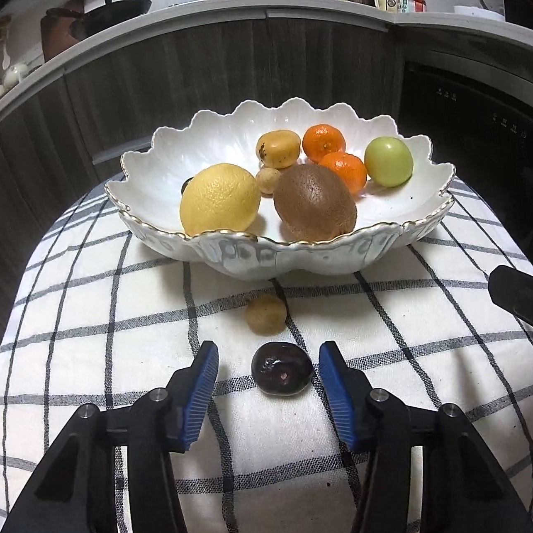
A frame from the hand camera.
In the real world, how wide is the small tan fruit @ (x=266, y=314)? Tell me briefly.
Just about 2.3 centimetres.
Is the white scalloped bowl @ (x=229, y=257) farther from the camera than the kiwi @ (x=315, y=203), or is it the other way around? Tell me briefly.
The kiwi is deeper.
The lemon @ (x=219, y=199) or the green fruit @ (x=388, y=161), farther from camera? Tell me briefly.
The green fruit is farther.
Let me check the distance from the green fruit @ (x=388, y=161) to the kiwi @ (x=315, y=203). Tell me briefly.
approx 10.1 centimetres
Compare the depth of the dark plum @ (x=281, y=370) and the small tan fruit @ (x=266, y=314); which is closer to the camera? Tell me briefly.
Closer: the dark plum
